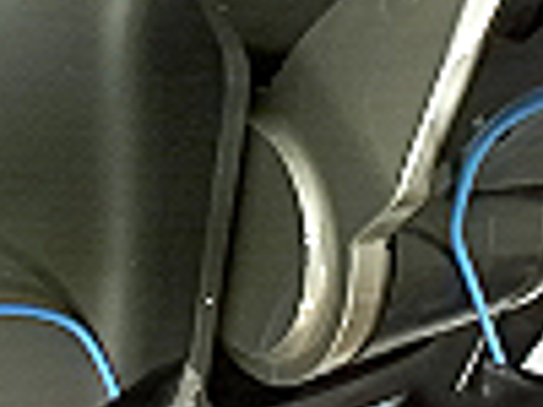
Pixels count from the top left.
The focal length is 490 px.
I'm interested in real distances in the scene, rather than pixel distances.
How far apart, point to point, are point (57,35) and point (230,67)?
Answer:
About 6.7 cm apart.
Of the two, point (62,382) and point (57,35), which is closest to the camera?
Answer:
Point (57,35), by the look of it.
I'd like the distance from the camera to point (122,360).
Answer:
I'd say 22.2 cm.
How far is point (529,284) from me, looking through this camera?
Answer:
Somewhere near 24.7 cm.
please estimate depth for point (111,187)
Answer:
Roughly 20.2 cm from the viewpoint.
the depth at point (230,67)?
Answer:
About 17.9 cm from the camera.
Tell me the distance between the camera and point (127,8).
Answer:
Around 18.8 cm.
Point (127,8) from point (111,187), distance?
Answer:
About 7.2 cm apart.
